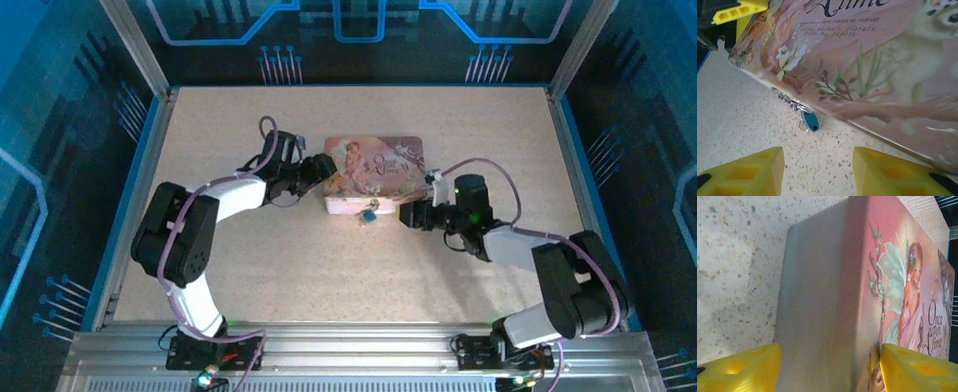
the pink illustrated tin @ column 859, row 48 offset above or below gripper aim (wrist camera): up 5.0 centimeters
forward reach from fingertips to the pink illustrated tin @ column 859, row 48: 2.8 centimeters
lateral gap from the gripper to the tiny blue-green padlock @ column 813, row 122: left 0.4 centimeters
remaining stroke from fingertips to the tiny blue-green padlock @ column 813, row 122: 8.6 centimeters
